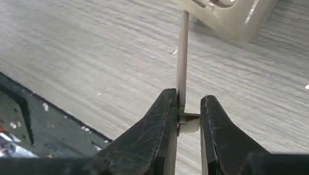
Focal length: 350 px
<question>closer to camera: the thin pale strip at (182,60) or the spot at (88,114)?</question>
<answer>thin pale strip at (182,60)</answer>
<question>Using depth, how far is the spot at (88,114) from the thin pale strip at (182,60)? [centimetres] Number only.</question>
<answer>16.8</answer>
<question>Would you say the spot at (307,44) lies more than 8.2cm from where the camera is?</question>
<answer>yes</answer>
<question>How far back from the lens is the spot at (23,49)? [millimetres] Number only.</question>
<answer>325</answer>
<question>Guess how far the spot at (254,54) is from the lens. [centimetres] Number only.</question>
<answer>16.9</answer>
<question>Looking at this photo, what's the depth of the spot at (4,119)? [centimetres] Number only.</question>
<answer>42.1</answer>
